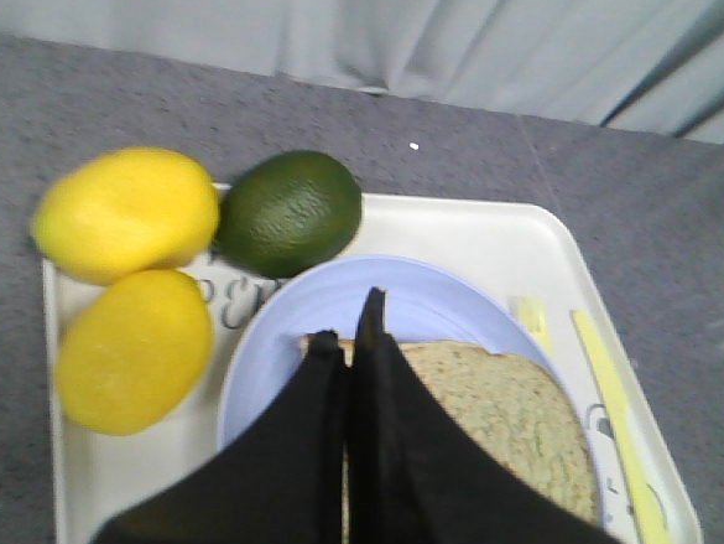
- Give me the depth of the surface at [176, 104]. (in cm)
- about 38.2 cm
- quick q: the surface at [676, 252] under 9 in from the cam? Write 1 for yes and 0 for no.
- 0
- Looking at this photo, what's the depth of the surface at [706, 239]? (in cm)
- about 61.4 cm
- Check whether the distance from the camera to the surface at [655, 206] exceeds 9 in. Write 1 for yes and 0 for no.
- 1
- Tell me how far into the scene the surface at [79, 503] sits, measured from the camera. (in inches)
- about 10.5 in
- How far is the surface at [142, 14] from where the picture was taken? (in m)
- about 0.367 m
